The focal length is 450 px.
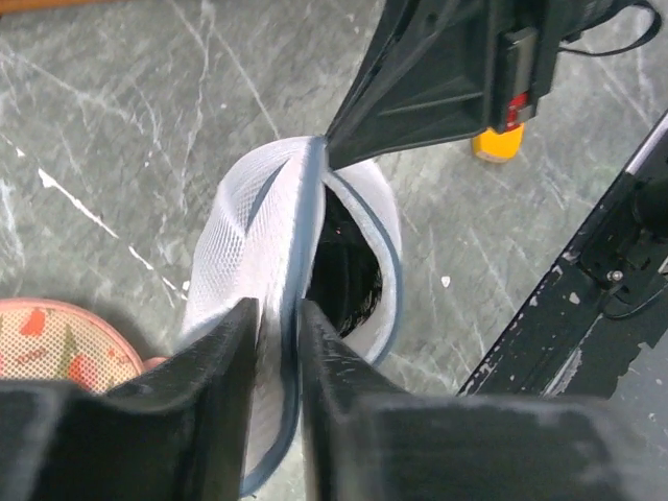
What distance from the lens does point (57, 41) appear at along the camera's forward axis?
16.45 inches

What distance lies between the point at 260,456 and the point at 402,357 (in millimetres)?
308

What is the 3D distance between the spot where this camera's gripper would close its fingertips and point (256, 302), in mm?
13

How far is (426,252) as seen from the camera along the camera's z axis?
44.3 centimetres

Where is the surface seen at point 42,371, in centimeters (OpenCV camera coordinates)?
(-22.5, 9.3, 32.8)

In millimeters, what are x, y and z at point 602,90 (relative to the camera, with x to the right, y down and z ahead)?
(286, -171, 503)

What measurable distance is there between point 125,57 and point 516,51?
14.99 inches

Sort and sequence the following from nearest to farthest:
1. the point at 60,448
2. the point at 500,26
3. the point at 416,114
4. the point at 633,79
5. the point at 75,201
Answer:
the point at 60,448
the point at 500,26
the point at 416,114
the point at 75,201
the point at 633,79

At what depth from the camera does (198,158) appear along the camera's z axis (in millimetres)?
422

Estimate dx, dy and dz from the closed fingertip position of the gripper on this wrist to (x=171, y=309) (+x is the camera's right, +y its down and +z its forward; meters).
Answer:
(-0.128, 0.035, 0.248)

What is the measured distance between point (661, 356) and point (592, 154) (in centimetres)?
21.0

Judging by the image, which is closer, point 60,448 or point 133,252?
point 60,448

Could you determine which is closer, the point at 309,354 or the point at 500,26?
the point at 309,354

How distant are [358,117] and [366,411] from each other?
19.5 centimetres

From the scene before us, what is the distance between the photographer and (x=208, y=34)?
0.443m

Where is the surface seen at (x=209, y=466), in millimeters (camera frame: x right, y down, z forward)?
(-19, 32, 66)

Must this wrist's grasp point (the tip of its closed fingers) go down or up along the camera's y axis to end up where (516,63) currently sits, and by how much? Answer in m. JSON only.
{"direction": "up", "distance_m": 0.097}

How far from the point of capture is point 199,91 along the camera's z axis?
0.433m

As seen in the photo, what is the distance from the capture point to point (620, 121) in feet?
1.640

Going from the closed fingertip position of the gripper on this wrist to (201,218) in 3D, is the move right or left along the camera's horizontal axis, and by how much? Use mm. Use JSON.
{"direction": "left", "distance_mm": 106}

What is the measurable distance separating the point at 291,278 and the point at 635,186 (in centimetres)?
46.5

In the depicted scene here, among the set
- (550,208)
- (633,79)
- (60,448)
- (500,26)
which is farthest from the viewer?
(633,79)

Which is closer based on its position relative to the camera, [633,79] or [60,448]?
[60,448]

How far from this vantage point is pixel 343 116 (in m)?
0.223

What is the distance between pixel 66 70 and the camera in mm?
415

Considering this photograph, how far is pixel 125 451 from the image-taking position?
0.134 feet

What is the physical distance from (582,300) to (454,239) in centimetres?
14.0
